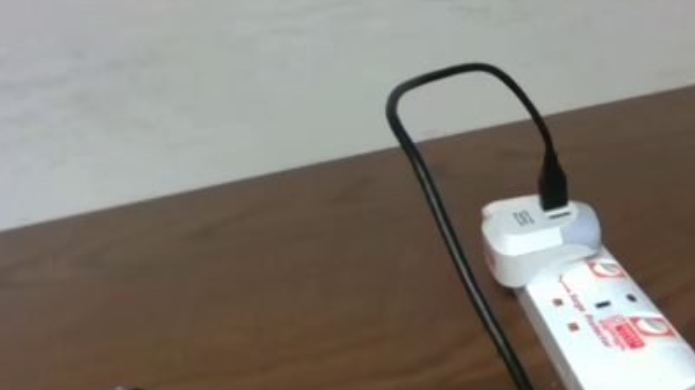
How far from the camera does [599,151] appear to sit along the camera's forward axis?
51.7 cm

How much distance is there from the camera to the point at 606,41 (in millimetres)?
591

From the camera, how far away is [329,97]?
60.5 centimetres

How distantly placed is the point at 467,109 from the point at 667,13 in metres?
0.235

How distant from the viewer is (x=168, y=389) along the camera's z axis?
36.4cm

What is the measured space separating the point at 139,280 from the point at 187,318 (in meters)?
0.089

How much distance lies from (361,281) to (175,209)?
266mm

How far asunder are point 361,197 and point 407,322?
191 millimetres

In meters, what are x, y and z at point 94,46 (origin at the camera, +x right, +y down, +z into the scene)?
(-0.234, -0.138, 0.573)

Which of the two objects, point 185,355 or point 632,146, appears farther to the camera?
point 632,146

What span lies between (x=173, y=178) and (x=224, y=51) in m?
0.149

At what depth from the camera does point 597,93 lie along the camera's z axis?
0.616m

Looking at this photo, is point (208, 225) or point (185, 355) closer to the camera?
point (185, 355)

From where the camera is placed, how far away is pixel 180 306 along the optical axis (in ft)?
1.451

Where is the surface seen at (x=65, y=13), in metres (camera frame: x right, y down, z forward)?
(-0.253, -0.164, 0.560)

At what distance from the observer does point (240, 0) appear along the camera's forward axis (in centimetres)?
56.1

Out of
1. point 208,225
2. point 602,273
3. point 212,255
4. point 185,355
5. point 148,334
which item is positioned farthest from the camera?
point 208,225

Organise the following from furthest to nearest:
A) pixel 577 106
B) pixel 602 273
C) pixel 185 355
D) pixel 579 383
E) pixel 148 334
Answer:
pixel 577 106
pixel 148 334
pixel 185 355
pixel 602 273
pixel 579 383

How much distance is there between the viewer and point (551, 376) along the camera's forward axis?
0.294 meters

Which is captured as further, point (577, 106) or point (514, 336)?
point (577, 106)

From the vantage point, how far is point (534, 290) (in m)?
0.325

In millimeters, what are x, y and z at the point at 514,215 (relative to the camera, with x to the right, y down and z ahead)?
(101, 12, 334)

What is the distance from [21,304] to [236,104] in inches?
10.35
